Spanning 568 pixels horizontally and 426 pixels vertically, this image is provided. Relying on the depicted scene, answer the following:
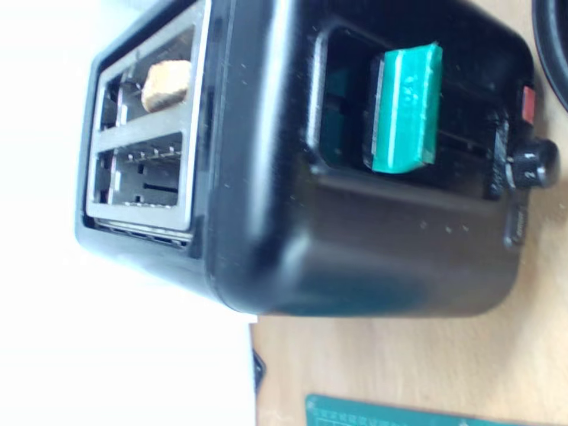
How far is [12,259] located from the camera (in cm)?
37.4

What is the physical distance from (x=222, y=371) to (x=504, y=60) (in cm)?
41.4

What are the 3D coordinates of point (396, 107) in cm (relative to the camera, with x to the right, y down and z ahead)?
(4.9, -4.6, 20.1)

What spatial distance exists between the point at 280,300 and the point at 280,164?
63 mm

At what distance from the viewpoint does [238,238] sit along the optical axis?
0.643 feet

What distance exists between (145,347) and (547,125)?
40.7 cm

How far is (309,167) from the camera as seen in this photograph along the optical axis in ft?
0.62

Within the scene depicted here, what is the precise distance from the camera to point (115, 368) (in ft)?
1.39

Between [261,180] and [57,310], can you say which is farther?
[57,310]

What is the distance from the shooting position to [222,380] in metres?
0.51

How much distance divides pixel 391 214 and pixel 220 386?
0.37 meters

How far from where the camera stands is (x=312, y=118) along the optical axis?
190 mm

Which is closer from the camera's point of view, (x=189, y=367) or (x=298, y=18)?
(x=298, y=18)

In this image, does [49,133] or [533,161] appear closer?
[533,161]

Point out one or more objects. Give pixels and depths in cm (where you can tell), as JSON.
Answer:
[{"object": "red button", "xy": [528, 104], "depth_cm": 31.2}, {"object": "toaster", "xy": [347, 237], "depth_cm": 20.5}, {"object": "lever", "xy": [403, 109], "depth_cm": 19.9}, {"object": "bread", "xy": [164, 83]}, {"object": "black knob", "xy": [533, 163], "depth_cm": 29.4}]

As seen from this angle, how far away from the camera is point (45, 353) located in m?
0.38

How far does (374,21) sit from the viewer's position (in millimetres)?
211

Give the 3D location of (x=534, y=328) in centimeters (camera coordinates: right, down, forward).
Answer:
(18.1, 8.4, 33.9)
